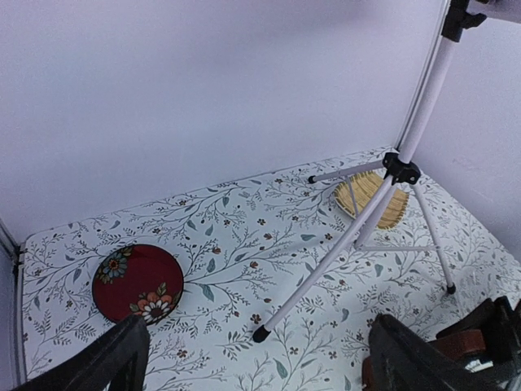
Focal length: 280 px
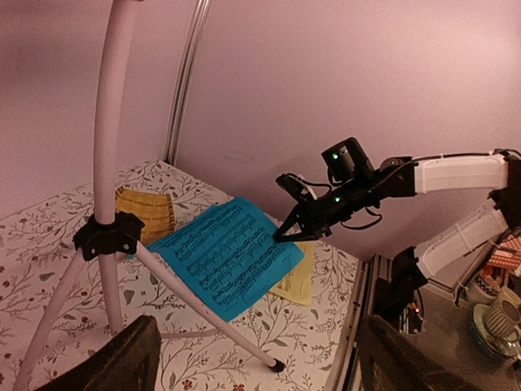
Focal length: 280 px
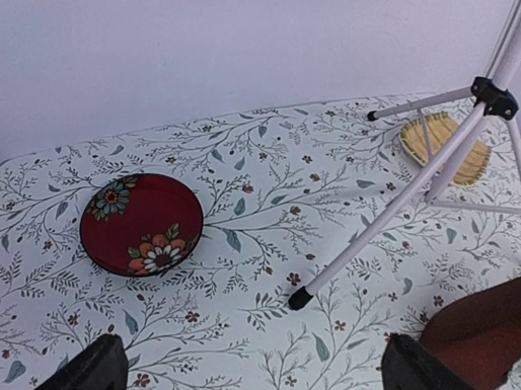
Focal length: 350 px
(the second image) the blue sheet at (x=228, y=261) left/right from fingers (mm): left by 54
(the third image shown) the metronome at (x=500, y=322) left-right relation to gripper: right
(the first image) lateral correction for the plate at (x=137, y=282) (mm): left by 204
